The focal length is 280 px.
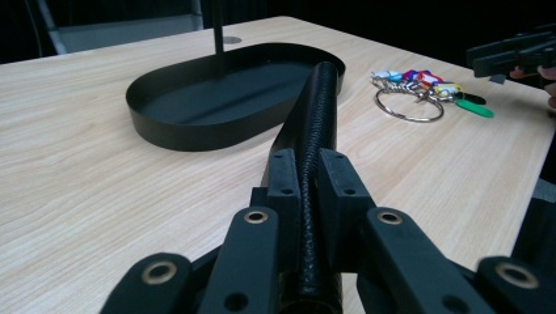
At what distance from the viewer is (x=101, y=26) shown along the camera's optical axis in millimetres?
1421

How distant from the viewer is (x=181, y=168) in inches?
10.03

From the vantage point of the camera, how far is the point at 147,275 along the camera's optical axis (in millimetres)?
56

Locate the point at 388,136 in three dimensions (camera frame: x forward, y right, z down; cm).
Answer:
(31.5, 12.4, -2.2)

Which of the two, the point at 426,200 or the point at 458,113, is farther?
the point at 458,113

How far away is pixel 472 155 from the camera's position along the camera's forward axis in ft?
0.98

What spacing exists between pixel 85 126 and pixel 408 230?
0.33m

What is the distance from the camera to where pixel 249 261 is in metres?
0.06

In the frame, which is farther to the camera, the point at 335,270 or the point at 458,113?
the point at 458,113

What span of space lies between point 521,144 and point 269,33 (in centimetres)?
48.5

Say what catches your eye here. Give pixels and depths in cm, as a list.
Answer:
- case (314, 131): 16.1 cm

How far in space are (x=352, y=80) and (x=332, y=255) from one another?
39.8cm

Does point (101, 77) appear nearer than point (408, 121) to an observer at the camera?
No

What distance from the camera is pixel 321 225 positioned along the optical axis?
0.307ft

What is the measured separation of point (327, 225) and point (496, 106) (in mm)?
435

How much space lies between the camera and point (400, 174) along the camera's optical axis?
10.46 inches

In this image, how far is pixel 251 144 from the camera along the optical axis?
288 mm

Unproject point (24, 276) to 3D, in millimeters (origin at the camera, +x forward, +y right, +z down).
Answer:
(169, -152, 72)
